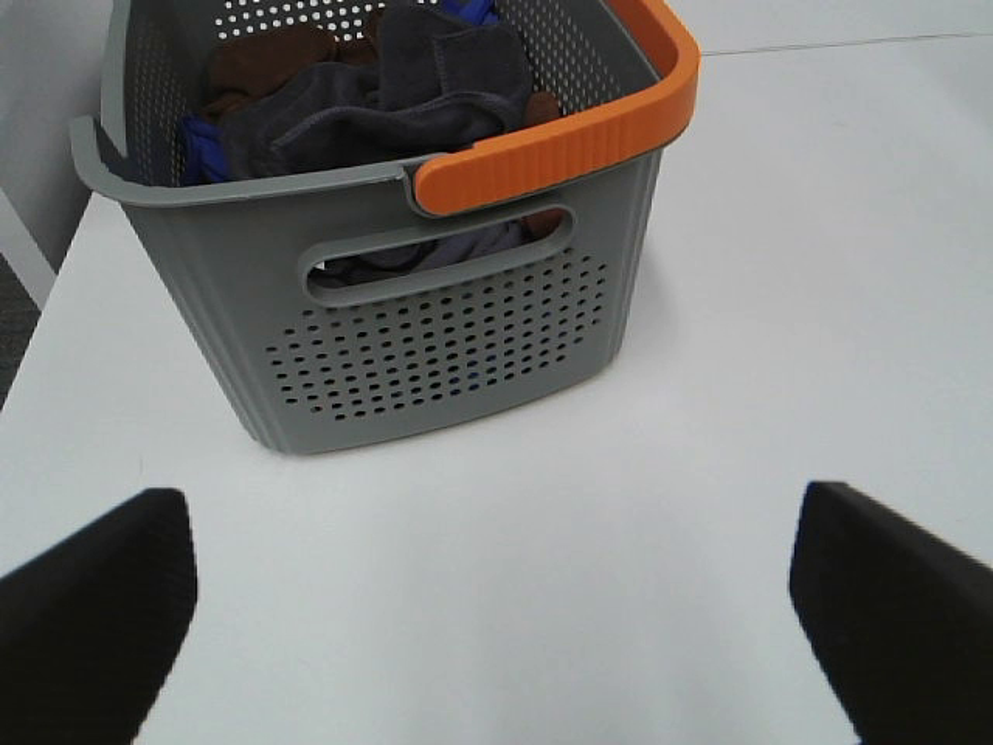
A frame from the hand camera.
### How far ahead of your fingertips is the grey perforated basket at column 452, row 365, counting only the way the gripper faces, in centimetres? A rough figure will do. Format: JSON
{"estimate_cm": 26}

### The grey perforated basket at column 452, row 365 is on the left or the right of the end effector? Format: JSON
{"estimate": "left"}

